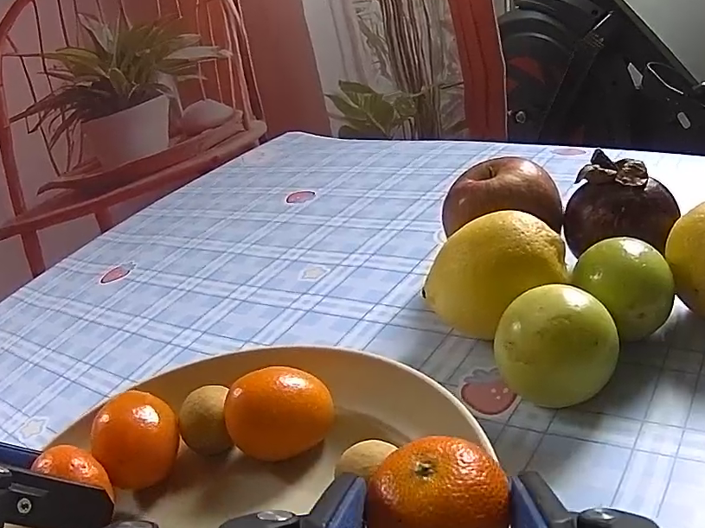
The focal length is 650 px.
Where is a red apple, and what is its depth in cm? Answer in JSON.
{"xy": [497, 184], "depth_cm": 31.5}
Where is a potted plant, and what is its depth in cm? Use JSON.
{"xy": [113, 90], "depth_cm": 82.2}
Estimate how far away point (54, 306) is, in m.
0.421
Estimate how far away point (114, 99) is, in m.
0.828
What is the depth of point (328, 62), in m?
1.011
